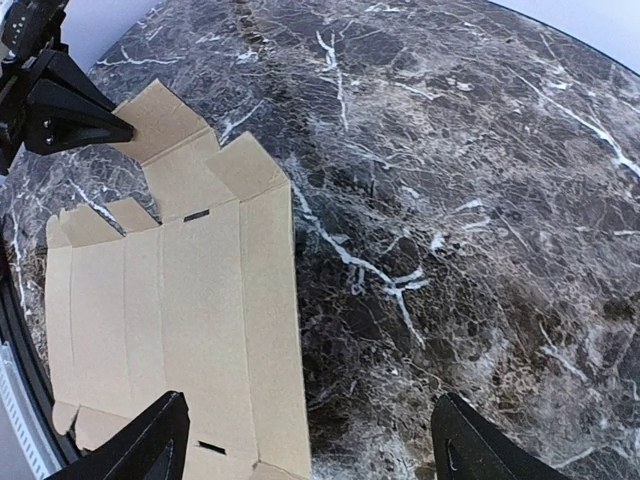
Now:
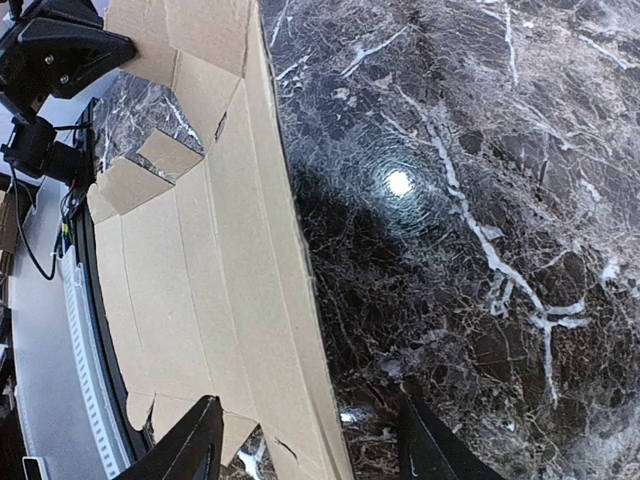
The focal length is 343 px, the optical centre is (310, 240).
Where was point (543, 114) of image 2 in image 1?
[368, 147]
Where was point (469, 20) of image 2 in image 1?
[310, 87]
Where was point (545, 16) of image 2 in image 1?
[368, 73]
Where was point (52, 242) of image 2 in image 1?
out of view
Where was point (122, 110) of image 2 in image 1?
[27, 194]
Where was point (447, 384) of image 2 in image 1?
[335, 353]
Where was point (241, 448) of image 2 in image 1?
hidden
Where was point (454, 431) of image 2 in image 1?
[352, 388]
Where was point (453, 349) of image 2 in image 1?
[331, 326]
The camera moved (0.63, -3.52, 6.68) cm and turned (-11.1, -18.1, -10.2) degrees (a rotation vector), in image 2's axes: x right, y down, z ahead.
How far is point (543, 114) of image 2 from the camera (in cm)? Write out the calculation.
In image 1: (368, 147)
Lens distortion: too large to triangulate
Depth ≈ 17.1 cm
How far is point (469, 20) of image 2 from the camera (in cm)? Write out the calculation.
In image 1: (310, 87)
Lens distortion: too large to triangulate
Depth ≈ 21.0 cm
